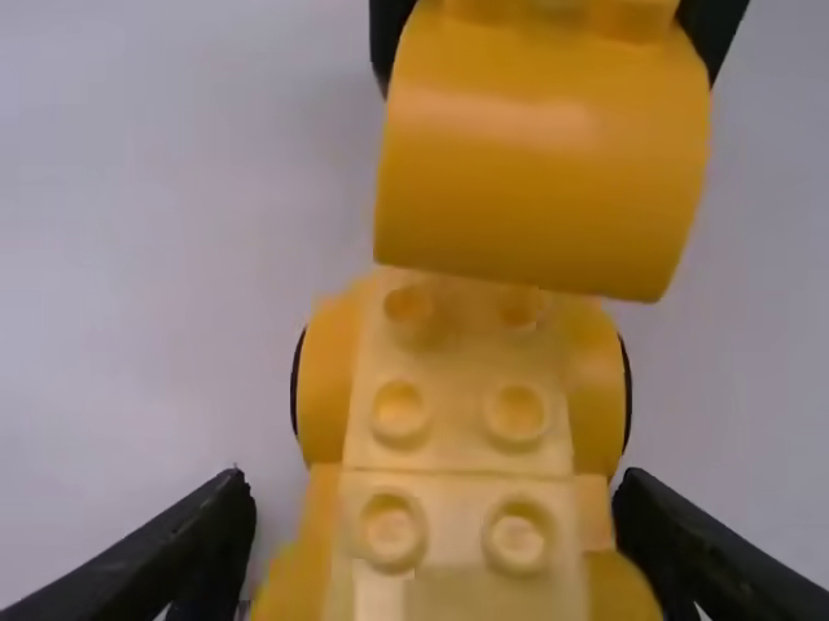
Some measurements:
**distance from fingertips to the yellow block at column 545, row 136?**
7.0 centimeters

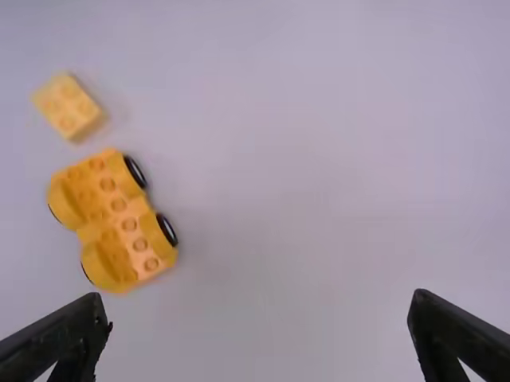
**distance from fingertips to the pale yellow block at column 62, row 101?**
20.7 centimeters

